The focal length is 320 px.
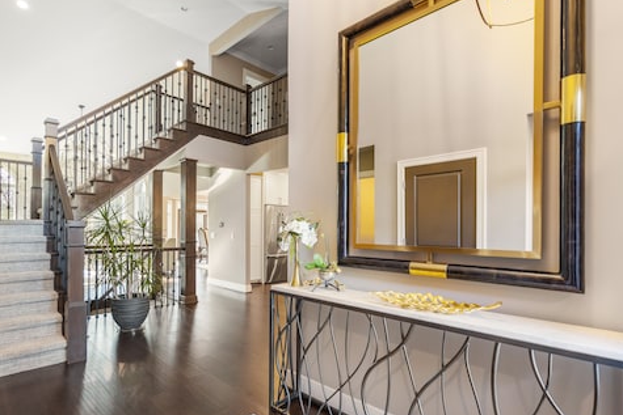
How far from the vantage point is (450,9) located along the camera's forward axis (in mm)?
1841

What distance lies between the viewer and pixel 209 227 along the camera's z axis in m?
7.16

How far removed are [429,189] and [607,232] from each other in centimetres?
72

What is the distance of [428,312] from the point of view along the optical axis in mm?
1534

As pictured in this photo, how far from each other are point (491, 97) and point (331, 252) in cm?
125

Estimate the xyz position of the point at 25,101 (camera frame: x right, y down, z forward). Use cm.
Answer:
(-709, -262, 732)

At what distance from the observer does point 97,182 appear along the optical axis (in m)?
4.33

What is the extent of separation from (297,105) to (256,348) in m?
2.41

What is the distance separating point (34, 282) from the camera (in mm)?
3057

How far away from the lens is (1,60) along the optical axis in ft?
19.7

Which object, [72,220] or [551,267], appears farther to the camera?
[72,220]

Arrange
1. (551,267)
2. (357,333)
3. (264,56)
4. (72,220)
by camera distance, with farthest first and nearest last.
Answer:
(264,56)
(72,220)
(357,333)
(551,267)

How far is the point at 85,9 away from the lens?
5.25m

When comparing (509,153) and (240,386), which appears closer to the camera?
(509,153)

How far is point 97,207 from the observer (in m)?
4.24

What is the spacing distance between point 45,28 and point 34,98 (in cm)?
275

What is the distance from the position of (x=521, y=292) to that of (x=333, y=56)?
1.83m

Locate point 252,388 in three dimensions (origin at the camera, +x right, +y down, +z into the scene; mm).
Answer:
(-481, 1436, 2448)

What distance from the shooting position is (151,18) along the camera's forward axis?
588 centimetres

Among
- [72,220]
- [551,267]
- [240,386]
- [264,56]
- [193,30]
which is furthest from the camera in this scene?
[264,56]

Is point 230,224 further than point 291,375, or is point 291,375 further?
point 230,224

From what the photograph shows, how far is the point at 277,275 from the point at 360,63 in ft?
18.8

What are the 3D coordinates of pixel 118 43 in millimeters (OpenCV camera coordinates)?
(-3909, -3275, 6253)
